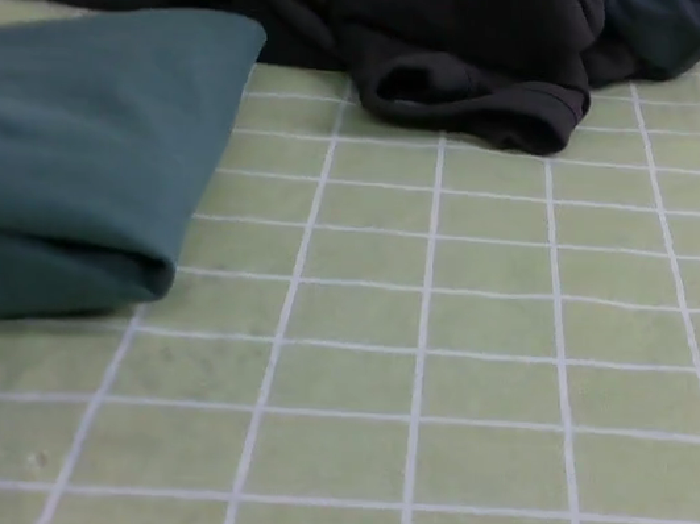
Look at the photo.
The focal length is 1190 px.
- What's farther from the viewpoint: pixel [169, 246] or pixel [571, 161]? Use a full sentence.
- From the camera's viewpoint, the farther of pixel [169, 246] and pixel [571, 161] is pixel [571, 161].
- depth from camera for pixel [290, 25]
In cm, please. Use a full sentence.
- Along the camera's viewing axis, pixel [290, 25] is 62.2 cm out.
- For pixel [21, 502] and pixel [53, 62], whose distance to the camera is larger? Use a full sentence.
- Checking pixel [21, 502] against pixel [53, 62], the farther from the camera turns out to be pixel [53, 62].
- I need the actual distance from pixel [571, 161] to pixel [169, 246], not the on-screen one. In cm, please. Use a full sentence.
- A straight line from pixel [571, 161] to pixel [169, 246] would be 21.4 cm long.
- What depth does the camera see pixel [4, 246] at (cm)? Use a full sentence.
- Along the camera's viewing axis, pixel [4, 246] is 39.8 cm out.
